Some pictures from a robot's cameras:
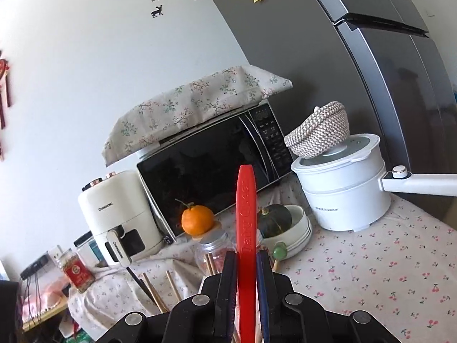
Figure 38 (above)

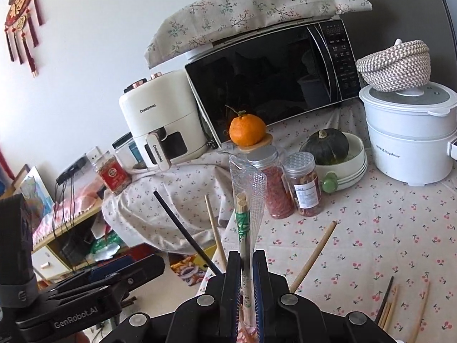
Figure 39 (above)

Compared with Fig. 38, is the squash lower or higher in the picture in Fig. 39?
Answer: higher
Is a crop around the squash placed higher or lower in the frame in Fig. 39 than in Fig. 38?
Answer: higher
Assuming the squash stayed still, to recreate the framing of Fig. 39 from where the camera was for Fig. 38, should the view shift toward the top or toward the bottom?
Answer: toward the bottom
